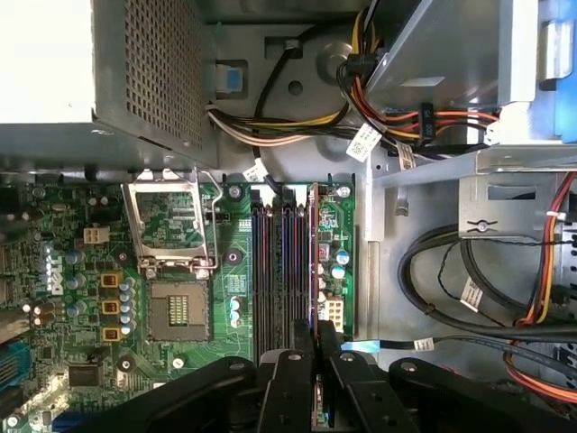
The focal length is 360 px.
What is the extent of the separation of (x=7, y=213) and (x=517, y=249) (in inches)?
13.35

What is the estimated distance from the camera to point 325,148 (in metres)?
0.244

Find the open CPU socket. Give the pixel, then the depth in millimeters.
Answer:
[178,308], 239 millimeters

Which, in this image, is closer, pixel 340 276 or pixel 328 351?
pixel 328 351

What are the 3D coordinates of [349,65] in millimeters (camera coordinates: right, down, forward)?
(30, -77, 175)

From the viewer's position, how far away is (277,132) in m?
0.231

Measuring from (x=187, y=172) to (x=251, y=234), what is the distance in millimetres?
56

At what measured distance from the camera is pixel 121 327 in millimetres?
238

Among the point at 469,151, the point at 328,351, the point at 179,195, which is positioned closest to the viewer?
the point at 328,351

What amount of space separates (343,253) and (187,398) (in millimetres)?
156

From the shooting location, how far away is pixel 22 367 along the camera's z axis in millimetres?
238

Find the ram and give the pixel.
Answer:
(313, 244)

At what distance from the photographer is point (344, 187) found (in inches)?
9.20

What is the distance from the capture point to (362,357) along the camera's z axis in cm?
11.8

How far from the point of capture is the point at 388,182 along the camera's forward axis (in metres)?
0.200

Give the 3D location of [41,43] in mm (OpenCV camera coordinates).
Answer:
(-65, -46, 92)

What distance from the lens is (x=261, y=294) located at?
23.5 cm

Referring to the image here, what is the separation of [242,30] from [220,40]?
0.017 metres

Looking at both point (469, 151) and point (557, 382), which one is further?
point (557, 382)
